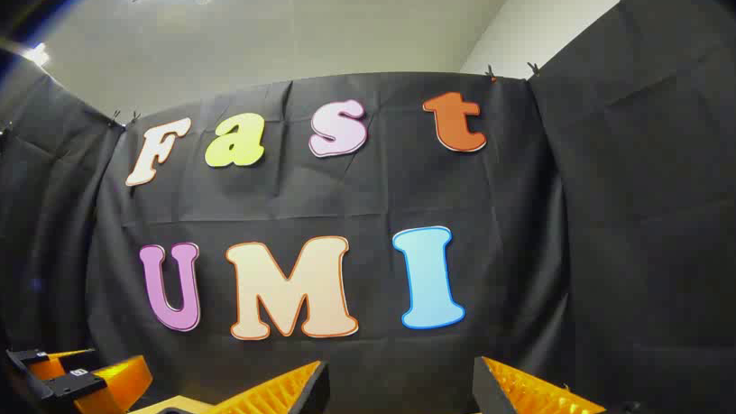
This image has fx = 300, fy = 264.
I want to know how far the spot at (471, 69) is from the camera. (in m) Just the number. 2.142
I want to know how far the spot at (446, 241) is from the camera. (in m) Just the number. 0.808
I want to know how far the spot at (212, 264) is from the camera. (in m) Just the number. 0.781
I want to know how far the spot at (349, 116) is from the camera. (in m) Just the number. 0.997
